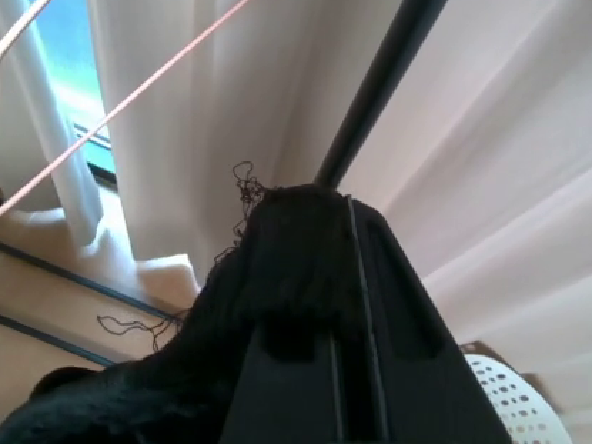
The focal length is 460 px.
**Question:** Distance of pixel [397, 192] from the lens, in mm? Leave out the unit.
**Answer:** 679

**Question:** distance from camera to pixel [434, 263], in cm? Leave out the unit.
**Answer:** 76.4

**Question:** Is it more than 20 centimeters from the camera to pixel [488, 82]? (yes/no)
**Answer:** yes

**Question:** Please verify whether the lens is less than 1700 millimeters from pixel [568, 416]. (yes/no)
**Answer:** yes

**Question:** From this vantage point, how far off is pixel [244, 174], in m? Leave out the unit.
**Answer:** 0.804

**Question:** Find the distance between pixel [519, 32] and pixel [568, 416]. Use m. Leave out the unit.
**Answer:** 1.057

